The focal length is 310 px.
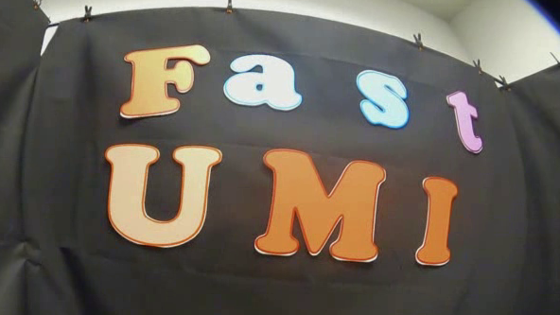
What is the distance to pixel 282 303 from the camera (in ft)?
2.335

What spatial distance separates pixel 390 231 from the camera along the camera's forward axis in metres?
0.799

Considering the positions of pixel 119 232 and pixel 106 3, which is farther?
pixel 106 3

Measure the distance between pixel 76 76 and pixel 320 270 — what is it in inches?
38.36

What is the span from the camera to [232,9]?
95.9 cm

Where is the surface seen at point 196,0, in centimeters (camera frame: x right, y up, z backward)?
(-24.9, 72.5, -102.8)

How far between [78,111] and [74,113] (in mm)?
14

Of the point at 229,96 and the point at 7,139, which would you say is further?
the point at 229,96

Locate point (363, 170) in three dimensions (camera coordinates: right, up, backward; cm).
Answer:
(23.7, -3.1, -83.2)

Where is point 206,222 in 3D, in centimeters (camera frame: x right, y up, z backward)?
(-18.7, -19.0, -74.4)

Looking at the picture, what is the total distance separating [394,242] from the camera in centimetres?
79.2

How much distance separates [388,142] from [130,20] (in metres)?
0.941

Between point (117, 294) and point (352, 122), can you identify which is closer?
point (117, 294)

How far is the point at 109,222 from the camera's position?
2.304 ft

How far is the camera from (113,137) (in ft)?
2.522

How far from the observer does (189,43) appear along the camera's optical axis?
894 millimetres

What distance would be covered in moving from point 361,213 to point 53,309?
0.915m

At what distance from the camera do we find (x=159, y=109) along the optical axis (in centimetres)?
80.8

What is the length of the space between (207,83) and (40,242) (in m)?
0.701

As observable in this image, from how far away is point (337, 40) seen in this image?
38.45 inches

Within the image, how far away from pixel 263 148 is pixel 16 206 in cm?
68.8
